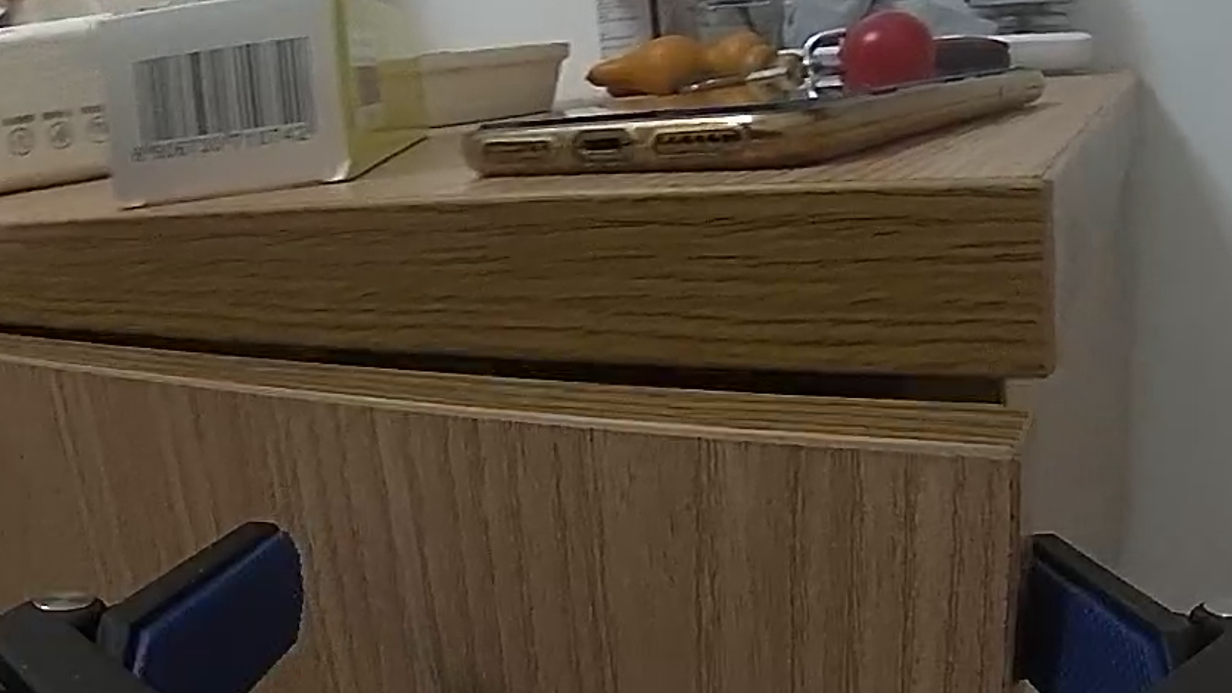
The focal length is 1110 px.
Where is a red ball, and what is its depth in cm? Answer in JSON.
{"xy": [890, 47], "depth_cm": 37.3}
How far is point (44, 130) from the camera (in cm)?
34.4
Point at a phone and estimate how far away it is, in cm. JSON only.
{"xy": [808, 129], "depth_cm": 16.1}
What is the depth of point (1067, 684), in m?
0.108
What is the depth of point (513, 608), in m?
0.144
